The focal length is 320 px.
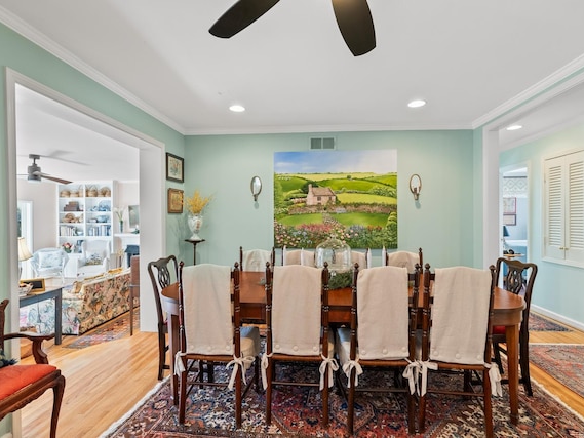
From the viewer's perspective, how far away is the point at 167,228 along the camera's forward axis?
3.90m

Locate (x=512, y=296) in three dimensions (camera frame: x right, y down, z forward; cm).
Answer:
(162, 57, 232)

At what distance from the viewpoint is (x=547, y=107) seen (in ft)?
11.2

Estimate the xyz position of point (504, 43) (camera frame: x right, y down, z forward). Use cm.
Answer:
(147, -122, 220)

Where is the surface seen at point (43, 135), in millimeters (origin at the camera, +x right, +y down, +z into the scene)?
(-3226, -1080, 4104)

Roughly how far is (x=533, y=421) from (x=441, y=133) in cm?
313

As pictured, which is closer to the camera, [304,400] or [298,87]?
[304,400]

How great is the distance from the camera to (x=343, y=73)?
8.65 ft

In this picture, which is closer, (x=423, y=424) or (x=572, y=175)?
(x=423, y=424)

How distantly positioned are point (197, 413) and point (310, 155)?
308 centimetres

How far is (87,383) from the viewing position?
2665 millimetres

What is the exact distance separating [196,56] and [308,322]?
207 centimetres

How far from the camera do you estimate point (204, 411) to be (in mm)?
2267

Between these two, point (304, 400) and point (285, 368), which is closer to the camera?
point (304, 400)

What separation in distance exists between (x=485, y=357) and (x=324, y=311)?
1.04 metres

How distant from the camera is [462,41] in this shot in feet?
7.10

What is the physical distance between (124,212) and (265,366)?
7.13 meters

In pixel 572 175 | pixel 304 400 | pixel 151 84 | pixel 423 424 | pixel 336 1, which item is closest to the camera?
pixel 336 1

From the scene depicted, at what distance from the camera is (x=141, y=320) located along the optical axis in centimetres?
386

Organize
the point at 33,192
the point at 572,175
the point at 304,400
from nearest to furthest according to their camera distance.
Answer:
the point at 304,400
the point at 572,175
the point at 33,192

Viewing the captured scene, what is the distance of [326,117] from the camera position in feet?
12.4

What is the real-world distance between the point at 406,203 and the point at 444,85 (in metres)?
1.58

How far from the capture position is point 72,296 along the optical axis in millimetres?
3786
